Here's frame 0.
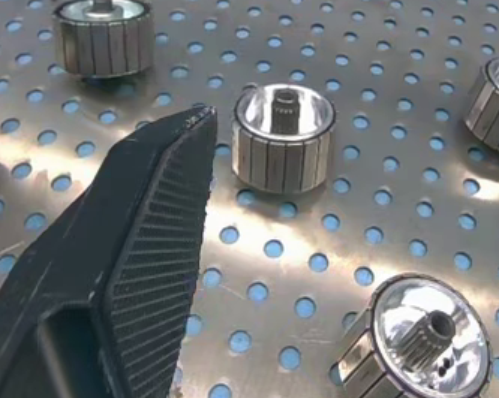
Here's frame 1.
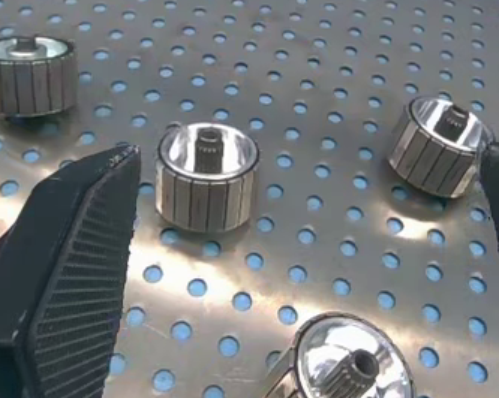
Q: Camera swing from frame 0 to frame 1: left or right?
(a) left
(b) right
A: (b) right
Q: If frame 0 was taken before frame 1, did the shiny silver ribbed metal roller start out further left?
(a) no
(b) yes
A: (a) no
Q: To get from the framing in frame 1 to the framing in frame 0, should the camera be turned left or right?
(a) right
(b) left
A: (b) left
